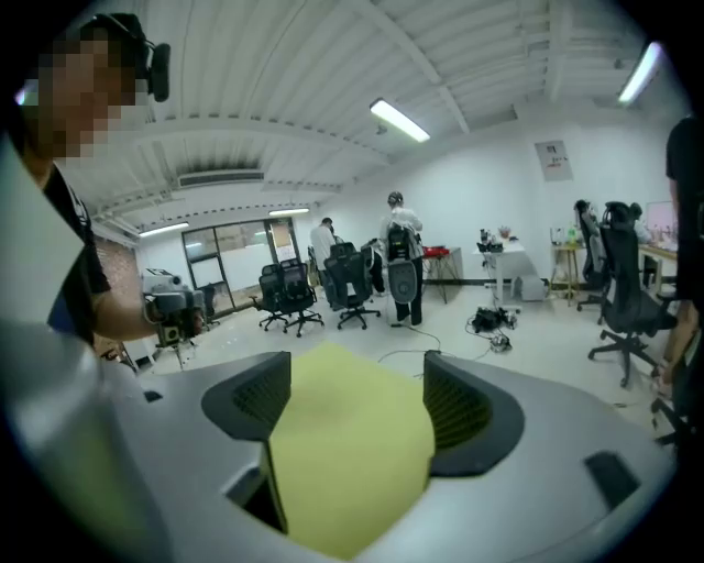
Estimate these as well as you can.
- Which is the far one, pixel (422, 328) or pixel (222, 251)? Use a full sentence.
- In this photo, of pixel (422, 328) and pixel (222, 251), the more distant one is pixel (222, 251).
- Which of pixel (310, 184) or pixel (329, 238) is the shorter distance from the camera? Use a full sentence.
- In this photo, of pixel (310, 184) and pixel (329, 238), the one closer to the camera is pixel (329, 238).
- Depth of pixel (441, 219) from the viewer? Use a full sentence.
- Looking through the camera, pixel (441, 219) is about 2.84 m away.
